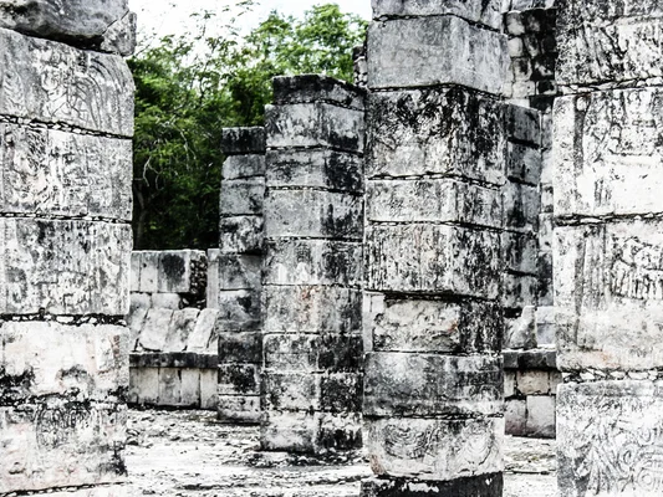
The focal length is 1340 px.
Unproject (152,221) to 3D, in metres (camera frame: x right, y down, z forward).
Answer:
(-3.74, -0.56, 27.96)

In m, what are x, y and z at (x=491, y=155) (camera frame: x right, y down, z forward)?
(1.08, -0.62, 9.01)

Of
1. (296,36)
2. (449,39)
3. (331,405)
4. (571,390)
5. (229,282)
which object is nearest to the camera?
(571,390)

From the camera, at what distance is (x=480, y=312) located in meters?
8.88

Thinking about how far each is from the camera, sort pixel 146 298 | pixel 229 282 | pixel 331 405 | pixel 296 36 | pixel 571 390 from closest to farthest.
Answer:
1. pixel 571 390
2. pixel 331 405
3. pixel 229 282
4. pixel 146 298
5. pixel 296 36

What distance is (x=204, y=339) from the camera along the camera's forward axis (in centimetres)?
1671

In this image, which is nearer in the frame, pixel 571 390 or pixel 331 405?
pixel 571 390

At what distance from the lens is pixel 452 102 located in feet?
28.4

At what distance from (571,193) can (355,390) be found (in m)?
7.41

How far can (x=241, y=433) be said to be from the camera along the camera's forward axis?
13.9 metres

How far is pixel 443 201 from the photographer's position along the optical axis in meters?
8.60

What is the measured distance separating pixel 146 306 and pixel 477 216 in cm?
971

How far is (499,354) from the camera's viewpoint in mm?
9108

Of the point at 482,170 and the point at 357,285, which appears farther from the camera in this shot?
the point at 357,285

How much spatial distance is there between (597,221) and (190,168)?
2283cm

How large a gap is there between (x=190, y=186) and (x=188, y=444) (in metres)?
14.8

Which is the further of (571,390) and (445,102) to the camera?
(445,102)

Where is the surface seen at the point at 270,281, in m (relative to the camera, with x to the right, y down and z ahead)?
(-0.56, 0.30, 12.23)

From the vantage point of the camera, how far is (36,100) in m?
6.13

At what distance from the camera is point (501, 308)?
911 centimetres

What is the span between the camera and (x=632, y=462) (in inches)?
185

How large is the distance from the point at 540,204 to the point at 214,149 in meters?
14.2

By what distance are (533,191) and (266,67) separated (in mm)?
15023
